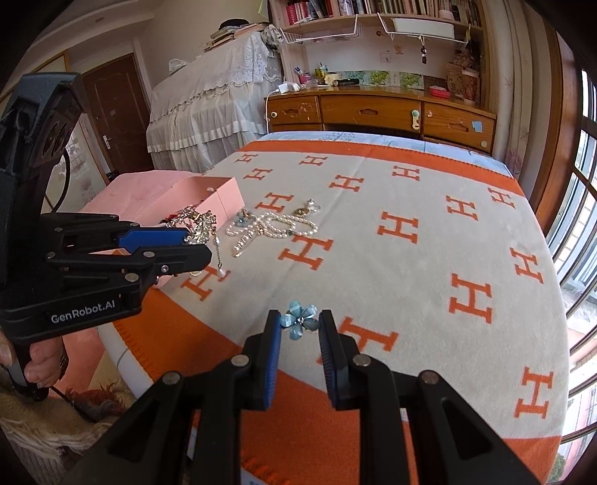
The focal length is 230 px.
The comb seen at [194, 224] — depth?
[1] 0.36 meters [2] 0.17 meters
Answer:
2
Estimate depth: the small blue flower brooch seen at [300, 321].
[1] 0.07 meters [2] 0.12 meters
Answer:
2
In this picture, how far from the camera is the surface at [121, 370]?
[1] 0.10 meters [2] 0.16 meters
Answer:
2
How distant is the comb seen at [194, 224] from the small blue flower brooch seen at [300, 321]?
[1] 0.11 meters [2] 0.19 meters
Answer:
1
